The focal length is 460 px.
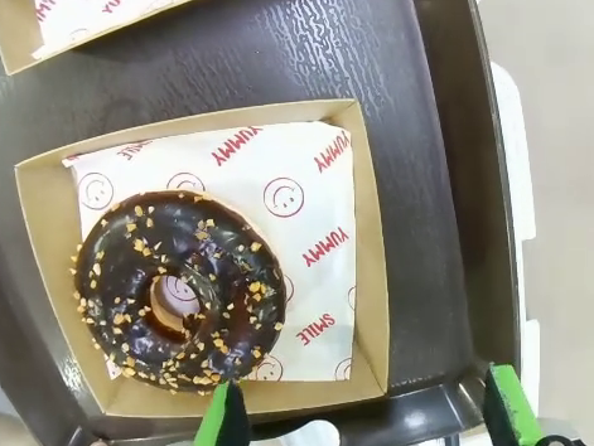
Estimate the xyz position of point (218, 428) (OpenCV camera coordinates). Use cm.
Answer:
(-2.1, 5.4, 11.1)

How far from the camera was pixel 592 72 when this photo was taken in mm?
372

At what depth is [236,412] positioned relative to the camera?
126 mm

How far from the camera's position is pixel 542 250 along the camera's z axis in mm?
434

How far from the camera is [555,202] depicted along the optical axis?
417 mm

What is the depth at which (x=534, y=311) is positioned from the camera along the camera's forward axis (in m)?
0.457

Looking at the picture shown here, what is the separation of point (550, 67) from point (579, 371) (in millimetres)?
376

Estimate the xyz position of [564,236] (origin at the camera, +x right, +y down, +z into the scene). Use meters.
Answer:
(0.283, 0.011, 0.428)

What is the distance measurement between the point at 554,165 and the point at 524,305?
0.157 metres

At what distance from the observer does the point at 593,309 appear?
45.5 centimetres

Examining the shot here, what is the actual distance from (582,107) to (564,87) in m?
0.029

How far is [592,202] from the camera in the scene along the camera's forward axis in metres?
0.415

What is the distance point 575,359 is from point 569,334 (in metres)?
0.045

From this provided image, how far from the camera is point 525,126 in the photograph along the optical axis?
39.5 cm

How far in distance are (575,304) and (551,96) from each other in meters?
0.241

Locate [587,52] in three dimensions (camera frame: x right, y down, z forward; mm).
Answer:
(282, -175, 366)

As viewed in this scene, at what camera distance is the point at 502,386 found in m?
0.119
